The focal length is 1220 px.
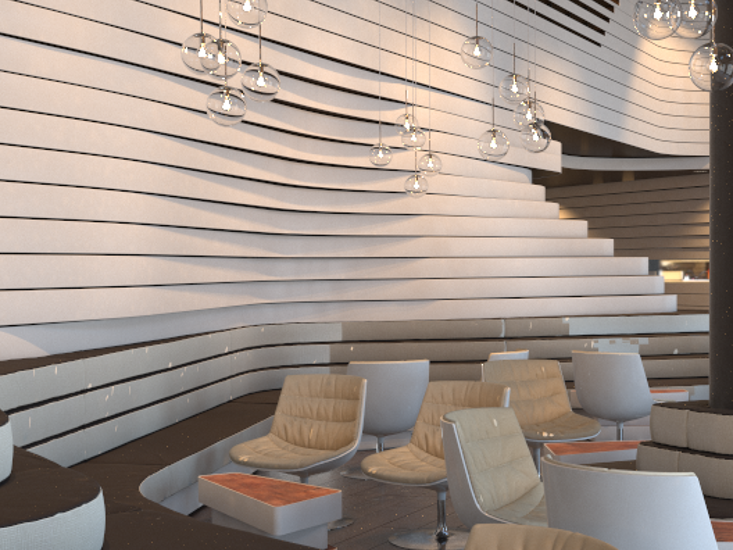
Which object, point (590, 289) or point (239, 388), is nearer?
point (239, 388)

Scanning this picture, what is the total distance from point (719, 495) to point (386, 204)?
5.39m

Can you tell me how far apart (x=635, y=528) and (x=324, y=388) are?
346 centimetres

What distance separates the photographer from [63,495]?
3.36 m

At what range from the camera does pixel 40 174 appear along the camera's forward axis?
6.31m

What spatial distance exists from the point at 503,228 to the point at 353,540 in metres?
5.43

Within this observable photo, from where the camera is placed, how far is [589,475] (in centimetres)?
356

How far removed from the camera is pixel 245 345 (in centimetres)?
944

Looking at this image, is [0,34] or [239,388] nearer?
[0,34]

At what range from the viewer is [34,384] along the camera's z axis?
18.4 feet

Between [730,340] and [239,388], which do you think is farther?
[239,388]

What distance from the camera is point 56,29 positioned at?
21.0 feet

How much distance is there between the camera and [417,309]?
10417mm

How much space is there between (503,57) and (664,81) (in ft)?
18.8

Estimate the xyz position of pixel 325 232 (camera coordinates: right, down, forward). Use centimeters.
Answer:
(-33, -34, 986)

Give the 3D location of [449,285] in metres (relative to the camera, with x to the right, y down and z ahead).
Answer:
(0.71, 0.09, 10.50)

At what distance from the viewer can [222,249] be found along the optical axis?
841 centimetres

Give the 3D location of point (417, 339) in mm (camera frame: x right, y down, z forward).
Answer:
(433, 554, 10429)

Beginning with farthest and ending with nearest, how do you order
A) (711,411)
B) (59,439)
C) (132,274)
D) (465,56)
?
(132,274) → (465,56) → (59,439) → (711,411)

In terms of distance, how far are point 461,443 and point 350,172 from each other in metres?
5.39

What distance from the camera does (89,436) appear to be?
6.29m

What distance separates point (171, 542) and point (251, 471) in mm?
4471

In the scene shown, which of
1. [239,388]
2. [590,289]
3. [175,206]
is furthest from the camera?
[590,289]
